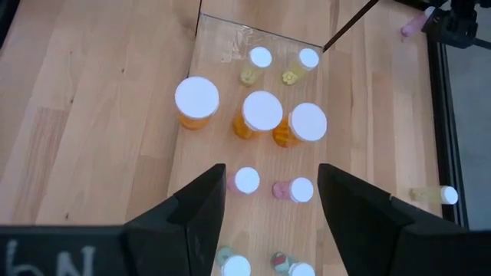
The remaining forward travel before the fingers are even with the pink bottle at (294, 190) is 13.4 centimeters.
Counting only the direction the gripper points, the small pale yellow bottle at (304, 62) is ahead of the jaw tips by 22.4 centimeters.
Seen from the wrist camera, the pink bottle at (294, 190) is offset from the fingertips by 4.2 centimeters to the right.
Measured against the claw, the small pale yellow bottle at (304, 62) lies right.
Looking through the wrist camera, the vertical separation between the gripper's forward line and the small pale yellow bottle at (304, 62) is 3.5 centimeters up.
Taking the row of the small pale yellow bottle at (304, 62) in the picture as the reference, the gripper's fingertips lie below it.
